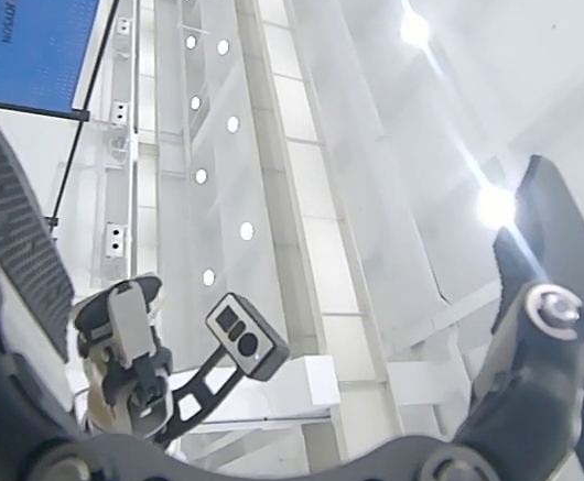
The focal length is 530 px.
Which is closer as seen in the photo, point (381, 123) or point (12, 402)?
point (12, 402)

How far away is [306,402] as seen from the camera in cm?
551.2

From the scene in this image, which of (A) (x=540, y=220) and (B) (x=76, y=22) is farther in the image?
(B) (x=76, y=22)

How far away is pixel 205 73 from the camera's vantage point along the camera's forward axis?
7.46 metres

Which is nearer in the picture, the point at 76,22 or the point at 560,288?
the point at 560,288

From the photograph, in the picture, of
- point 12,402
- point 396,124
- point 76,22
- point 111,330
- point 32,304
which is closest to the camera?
point 12,402

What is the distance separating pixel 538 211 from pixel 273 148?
6.68 meters

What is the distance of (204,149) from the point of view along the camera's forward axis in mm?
7282

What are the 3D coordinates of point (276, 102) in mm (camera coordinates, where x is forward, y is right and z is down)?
(6341, -180, -1687)

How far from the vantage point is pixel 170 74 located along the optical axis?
7.73 meters

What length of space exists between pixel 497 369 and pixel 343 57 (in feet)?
20.75

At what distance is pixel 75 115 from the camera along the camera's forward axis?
10.457ft

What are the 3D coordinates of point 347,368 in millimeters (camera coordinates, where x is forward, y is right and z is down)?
(5695, 560, 1266)

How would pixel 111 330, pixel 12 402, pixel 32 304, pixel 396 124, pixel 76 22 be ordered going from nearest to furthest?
pixel 12 402 < pixel 32 304 < pixel 111 330 < pixel 76 22 < pixel 396 124

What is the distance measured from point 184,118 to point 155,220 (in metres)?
1.62

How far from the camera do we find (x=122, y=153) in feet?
23.18

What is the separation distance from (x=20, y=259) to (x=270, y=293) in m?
6.39

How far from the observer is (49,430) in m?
0.08

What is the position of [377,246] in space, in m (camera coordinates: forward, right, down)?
(5.826, 0.918, 0.044)

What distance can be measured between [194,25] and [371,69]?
135.47 inches

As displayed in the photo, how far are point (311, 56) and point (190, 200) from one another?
263.4 centimetres

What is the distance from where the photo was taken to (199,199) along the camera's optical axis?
730.6cm

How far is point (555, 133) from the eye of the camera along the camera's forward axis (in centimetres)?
423.5
